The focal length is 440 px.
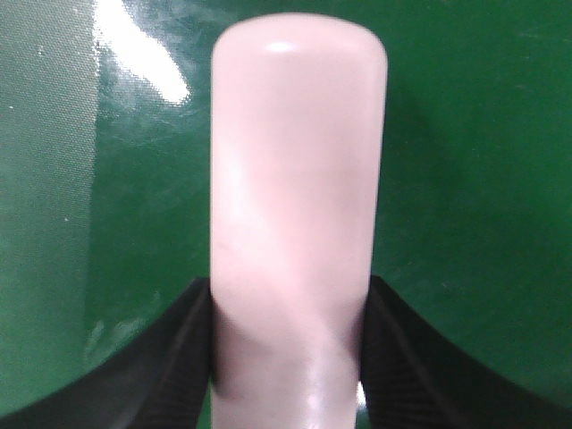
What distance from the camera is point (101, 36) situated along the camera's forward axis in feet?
0.658

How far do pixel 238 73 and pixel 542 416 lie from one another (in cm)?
8.4

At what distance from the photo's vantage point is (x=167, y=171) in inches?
8.51

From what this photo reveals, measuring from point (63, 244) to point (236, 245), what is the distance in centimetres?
15.8

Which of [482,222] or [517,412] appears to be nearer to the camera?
[517,412]

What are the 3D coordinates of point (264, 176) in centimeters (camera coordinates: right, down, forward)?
(-0.5, -0.6, 10.0)

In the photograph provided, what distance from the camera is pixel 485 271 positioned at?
230 mm

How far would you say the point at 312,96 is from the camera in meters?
0.097

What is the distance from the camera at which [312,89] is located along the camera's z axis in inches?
3.80

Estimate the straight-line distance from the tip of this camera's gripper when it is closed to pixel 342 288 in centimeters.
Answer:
2.2

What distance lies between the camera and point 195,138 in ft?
0.696

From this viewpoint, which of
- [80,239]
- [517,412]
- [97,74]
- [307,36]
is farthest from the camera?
[80,239]

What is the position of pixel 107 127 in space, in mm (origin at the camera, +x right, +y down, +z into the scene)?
(-84, -35, 211)

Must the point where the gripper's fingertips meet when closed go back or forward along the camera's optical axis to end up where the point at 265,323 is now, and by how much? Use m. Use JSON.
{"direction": "back", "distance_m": 0.029}

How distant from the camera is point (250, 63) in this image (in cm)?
9.8

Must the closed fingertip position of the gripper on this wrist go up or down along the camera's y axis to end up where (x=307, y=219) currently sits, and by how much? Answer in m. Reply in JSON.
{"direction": "up", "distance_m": 0.026}

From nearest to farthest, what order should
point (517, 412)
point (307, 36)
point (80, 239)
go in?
1. point (517, 412)
2. point (307, 36)
3. point (80, 239)

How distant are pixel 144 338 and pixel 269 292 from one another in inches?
1.20

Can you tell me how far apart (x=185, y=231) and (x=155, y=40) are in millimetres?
91

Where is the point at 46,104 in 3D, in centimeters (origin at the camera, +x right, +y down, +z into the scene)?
(-11.1, -4.5, 20.8)

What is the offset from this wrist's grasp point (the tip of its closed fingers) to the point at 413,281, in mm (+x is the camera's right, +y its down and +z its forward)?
(66, 12, 111)

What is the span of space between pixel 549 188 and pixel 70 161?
9.15 inches

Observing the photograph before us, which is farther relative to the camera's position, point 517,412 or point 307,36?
point 307,36

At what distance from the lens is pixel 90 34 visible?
7.89 inches

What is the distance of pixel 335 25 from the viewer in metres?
0.099

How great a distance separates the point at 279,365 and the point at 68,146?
0.167 m

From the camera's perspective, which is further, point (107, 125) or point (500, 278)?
point (500, 278)
